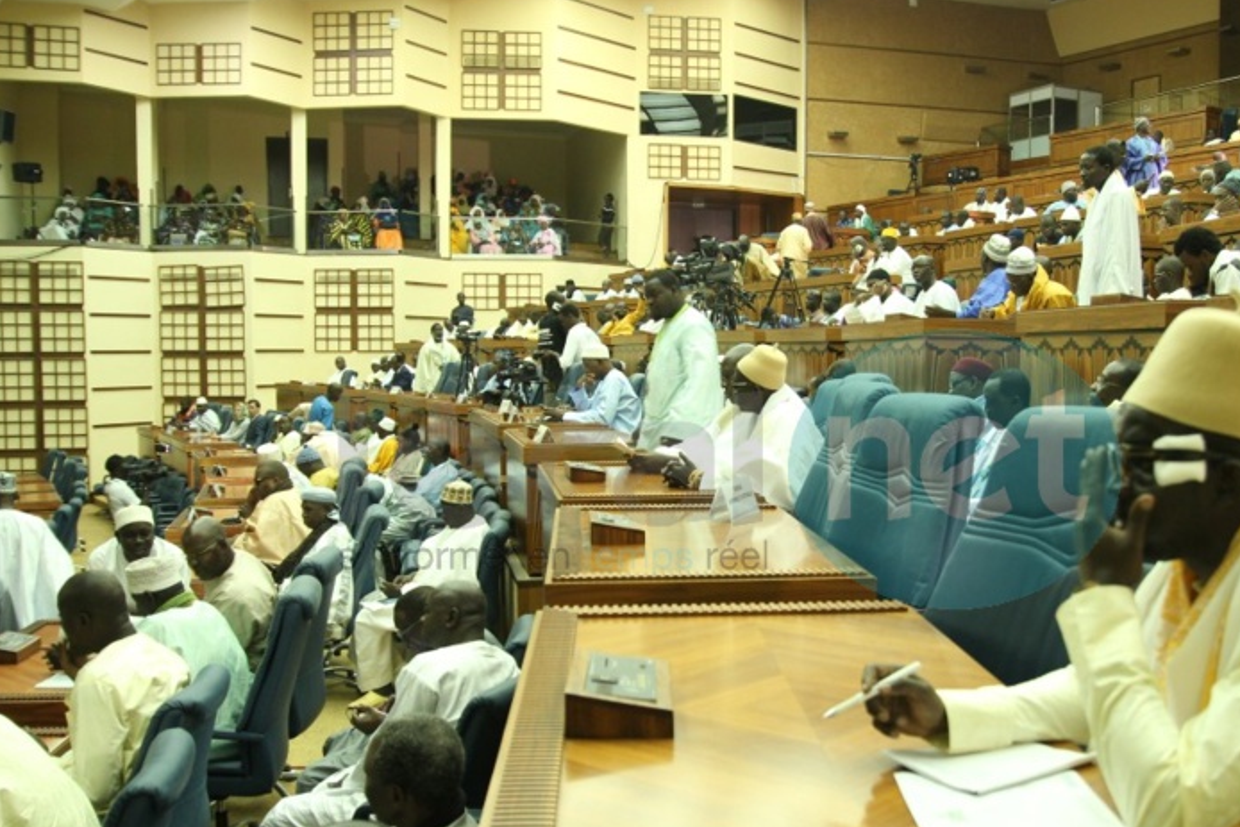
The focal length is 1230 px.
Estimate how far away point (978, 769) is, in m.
1.664
